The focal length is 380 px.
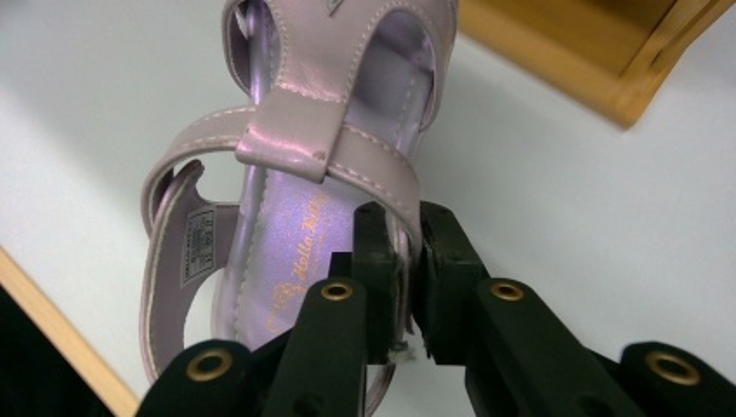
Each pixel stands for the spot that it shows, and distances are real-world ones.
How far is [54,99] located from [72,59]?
1.21 inches

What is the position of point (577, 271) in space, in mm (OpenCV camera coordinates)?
(106, 31, 188)

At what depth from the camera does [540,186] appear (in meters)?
0.203

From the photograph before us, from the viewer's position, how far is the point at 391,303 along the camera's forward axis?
0.079m

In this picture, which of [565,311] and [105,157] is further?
[105,157]

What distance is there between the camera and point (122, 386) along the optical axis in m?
0.181

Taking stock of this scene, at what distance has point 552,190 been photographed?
202 mm

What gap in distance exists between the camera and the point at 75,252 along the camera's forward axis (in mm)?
203

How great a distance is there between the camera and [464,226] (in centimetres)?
19.8

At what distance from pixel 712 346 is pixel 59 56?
0.405 m

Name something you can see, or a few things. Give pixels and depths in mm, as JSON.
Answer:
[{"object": "ankle strap", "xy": [325, 145], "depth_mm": 77}]

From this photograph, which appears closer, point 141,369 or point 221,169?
point 141,369

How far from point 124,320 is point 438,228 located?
18.0cm

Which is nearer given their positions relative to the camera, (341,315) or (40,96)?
(341,315)

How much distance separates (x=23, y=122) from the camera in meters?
0.232

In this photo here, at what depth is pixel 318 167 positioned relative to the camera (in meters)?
0.074

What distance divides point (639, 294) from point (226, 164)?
0.227m

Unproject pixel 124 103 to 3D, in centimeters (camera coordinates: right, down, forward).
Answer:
(-15.1, -6.6, 23.3)
